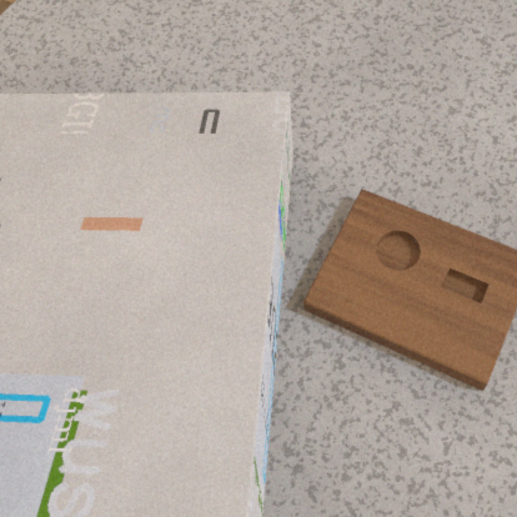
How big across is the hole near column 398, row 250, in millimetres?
15 mm
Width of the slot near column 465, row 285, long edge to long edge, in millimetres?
7 mm
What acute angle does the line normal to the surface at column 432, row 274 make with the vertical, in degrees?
0 degrees
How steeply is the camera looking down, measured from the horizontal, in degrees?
65 degrees
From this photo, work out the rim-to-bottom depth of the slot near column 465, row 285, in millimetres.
4 mm
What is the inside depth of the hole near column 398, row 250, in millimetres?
4 mm
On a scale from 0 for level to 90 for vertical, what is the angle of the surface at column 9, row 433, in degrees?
17 degrees
